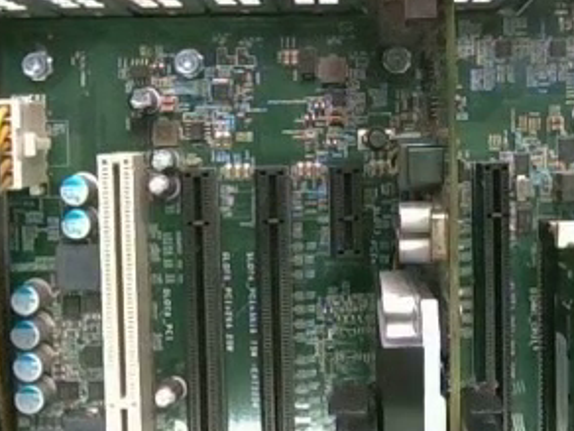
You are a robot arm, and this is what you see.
Query: Can you tell how far the motherboard located at <317, 85> is from the camera in inches? A rough figure will do.
Result: about 9 inches
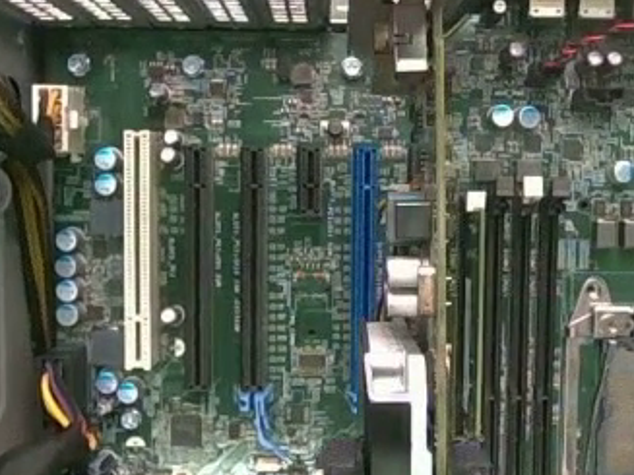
Query: Can you tell how far the gpu located at <398, 425> is from the camera in inches? A rough figure will do.
Result: about 5 inches
